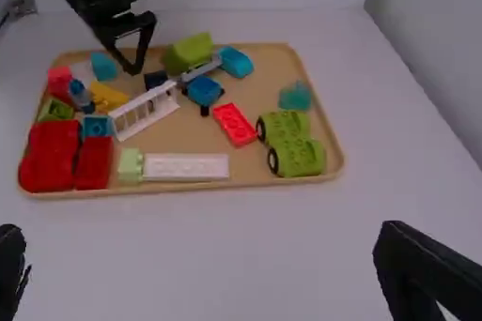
Moving the yellow block seen at (109, 99) toward the wheel seen at (272, 156): is that a move to the left or to the right in this view? Right.
If you start at the wheel seen at (272, 156) and move toward the yellow block seen at (109, 99) in the picture, do you go down or up? Up.
